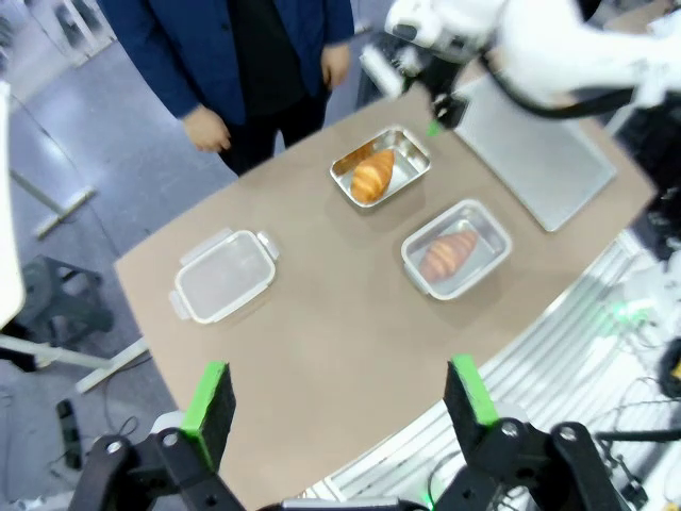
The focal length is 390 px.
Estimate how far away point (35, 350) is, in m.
1.00
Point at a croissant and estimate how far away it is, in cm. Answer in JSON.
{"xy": [372, 176], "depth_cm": 73.7}
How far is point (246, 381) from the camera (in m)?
0.66
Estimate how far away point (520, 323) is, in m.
0.68
